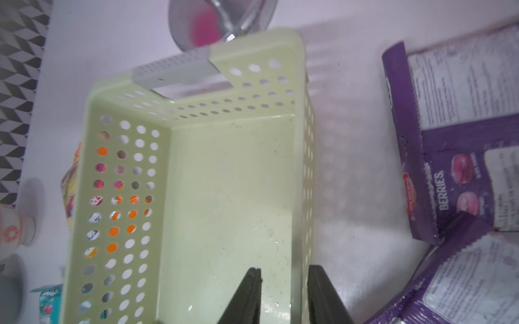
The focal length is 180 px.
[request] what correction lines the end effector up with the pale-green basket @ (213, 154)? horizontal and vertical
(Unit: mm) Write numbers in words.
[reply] Sixty-seven millimetres left / ten millimetres up
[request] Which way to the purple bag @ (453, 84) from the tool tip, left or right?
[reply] Right
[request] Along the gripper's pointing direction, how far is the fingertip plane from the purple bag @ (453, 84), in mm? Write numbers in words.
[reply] Seventy-six millimetres
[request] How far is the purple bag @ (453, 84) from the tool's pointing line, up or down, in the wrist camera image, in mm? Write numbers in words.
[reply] Eighty-one millimetres up
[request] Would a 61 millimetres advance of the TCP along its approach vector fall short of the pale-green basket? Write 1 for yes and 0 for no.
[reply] 1
